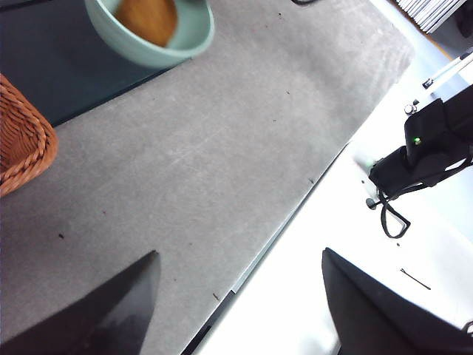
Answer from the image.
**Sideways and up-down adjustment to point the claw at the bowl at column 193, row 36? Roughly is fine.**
6cm to the left, 9cm up

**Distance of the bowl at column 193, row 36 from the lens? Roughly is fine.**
40cm

